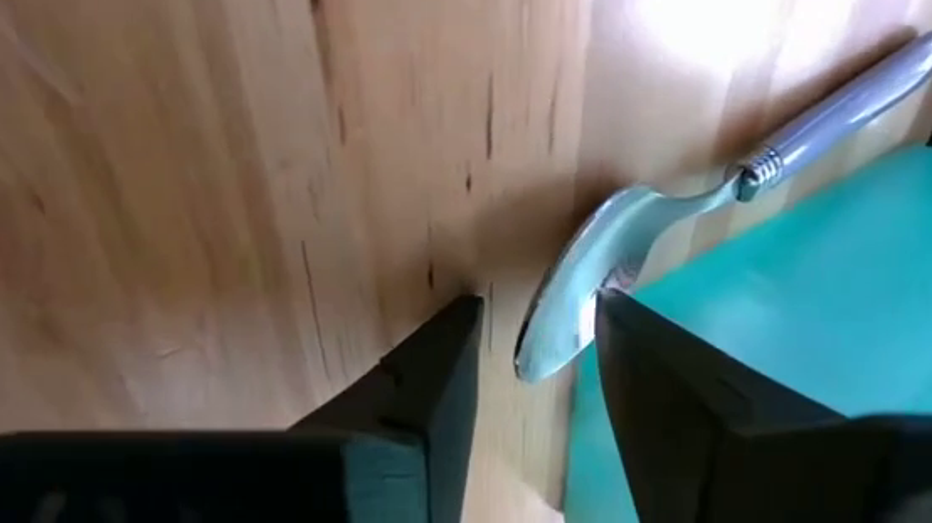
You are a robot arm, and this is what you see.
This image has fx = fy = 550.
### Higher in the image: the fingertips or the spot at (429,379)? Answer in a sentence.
In the image, the fingertips appear higher than the spot at (429,379).

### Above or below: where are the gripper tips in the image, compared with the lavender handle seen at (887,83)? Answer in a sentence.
The gripper tips appear below the lavender handle seen at (887,83) in the image.

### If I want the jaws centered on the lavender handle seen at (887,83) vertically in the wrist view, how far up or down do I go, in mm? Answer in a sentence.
To line the gripper up with the lavender handle in its own frame, it must move 39 millimetres up.

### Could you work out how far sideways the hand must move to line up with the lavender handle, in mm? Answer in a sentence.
The horizontal offset in the image from the tool tip to the lavender handle is 104 millimetres to the right.

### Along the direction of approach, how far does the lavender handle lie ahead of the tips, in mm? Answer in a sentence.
To be level with the lavender handle, the gripper must still advance 63 millimetres.

